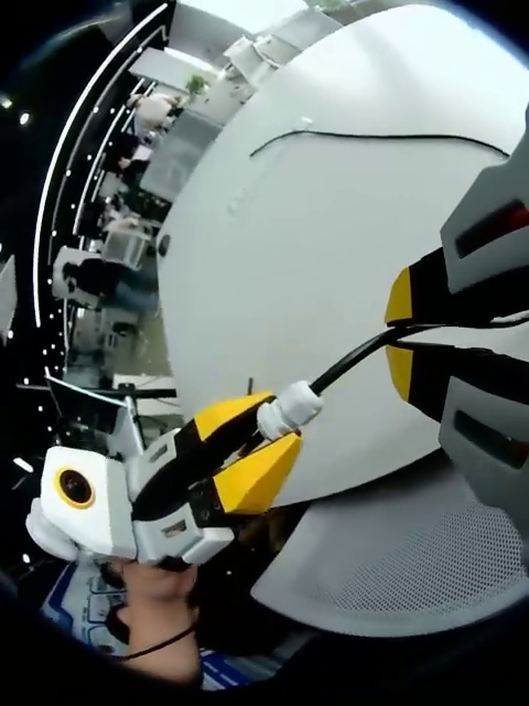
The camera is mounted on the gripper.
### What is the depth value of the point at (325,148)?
30.7 cm

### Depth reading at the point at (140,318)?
363.1 cm

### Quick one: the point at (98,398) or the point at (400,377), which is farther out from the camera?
the point at (98,398)

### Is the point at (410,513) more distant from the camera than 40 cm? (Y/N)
N

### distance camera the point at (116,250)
224.7 cm

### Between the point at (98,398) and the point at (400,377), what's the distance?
62.8 cm

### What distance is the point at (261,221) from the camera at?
41.2 cm

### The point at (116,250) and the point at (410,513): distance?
324.6 cm

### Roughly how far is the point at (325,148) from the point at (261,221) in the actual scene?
19.5 cm

